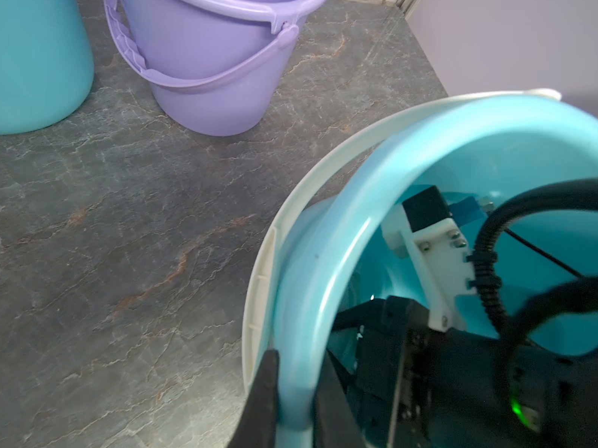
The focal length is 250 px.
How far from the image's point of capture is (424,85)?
553 millimetres

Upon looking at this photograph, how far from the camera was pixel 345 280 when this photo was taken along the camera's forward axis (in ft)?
0.262

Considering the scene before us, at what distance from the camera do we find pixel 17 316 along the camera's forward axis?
8.43 inches

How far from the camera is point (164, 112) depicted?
0.317 metres

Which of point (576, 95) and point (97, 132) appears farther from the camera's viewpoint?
point (576, 95)

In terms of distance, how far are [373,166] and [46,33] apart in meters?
0.294

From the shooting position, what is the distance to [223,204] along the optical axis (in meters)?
0.312

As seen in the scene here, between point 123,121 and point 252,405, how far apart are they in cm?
34.7

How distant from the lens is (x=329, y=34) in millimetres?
492

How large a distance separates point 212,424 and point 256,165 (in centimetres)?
27.7

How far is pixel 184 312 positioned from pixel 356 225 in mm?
243

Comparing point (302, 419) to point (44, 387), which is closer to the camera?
point (302, 419)

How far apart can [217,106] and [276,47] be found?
10.3 centimetres

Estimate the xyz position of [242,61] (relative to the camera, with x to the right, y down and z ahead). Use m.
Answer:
(-0.050, -0.134, 0.219)

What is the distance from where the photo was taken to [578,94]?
466 millimetres

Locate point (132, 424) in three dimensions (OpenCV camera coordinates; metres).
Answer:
(-0.148, 0.167, 0.221)

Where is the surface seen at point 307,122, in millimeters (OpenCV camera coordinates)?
(12, -152, 402)

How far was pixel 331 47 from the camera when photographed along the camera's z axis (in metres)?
0.481

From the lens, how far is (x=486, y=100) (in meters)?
0.088

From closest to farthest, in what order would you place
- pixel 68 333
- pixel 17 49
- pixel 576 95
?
1. pixel 17 49
2. pixel 68 333
3. pixel 576 95

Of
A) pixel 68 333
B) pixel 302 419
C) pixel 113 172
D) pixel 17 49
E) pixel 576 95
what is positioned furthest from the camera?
pixel 576 95

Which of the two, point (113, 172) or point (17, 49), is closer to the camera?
point (17, 49)

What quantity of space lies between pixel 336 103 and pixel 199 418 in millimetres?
447
